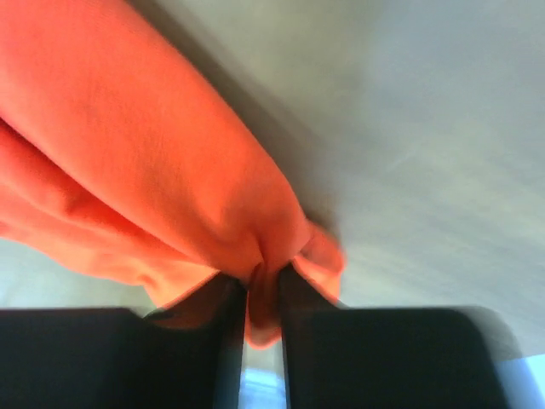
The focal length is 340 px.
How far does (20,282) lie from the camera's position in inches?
8.43

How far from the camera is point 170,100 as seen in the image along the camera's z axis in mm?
90

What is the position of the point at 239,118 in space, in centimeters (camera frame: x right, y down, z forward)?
(-1.0, -2.7, 10.2)

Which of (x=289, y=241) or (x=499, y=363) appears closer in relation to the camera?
(x=499, y=363)

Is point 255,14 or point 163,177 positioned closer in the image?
point 255,14

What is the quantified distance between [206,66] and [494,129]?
85 millimetres

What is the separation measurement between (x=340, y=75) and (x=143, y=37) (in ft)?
0.16

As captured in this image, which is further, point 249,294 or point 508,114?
point 249,294

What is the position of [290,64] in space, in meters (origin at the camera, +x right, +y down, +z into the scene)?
(0.004, -0.037, 0.088)

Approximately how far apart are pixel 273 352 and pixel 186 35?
0.900 ft

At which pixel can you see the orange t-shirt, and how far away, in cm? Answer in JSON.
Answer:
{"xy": [128, 145], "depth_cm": 9.5}

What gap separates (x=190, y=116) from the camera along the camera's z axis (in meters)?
0.09

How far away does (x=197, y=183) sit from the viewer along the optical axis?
0.337 feet

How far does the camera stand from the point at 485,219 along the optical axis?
0.13 meters

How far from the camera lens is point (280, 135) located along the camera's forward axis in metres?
0.11

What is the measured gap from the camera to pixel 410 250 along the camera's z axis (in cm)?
15.4

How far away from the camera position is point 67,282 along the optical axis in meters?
0.21

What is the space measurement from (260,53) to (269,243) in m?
0.06
